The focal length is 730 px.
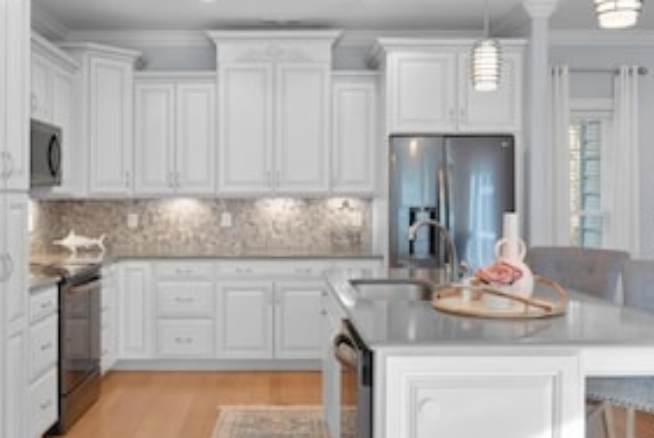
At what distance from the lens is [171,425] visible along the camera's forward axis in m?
4.22

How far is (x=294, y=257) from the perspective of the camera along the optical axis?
18.1 feet

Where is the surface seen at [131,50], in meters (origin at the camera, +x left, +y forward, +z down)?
(1.55, 5.62, -1.33)

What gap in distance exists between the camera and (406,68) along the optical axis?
538cm

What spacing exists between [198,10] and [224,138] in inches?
38.2

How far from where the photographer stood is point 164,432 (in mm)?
4092

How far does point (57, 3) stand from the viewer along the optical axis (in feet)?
16.5

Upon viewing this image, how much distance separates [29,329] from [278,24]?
329cm

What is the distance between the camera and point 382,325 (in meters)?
2.36

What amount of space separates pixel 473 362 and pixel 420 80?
351 cm

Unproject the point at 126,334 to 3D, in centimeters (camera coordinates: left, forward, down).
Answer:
(151, 541, 86)

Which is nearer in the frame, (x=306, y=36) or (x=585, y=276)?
(x=585, y=276)

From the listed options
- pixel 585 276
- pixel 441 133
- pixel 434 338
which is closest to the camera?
pixel 434 338

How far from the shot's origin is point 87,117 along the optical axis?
5435mm

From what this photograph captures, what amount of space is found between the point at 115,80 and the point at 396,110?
7.09 feet

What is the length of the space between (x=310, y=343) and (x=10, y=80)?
310cm

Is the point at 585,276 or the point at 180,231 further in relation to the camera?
the point at 180,231

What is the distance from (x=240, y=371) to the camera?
18.2 feet

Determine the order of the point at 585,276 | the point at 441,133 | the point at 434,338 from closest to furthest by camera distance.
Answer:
1. the point at 434,338
2. the point at 585,276
3. the point at 441,133

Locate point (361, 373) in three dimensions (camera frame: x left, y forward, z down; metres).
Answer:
(-0.10, 2.26, 0.47)

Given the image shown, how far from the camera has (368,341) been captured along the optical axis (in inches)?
83.9

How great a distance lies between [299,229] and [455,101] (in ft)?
5.35

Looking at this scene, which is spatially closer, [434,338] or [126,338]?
[434,338]
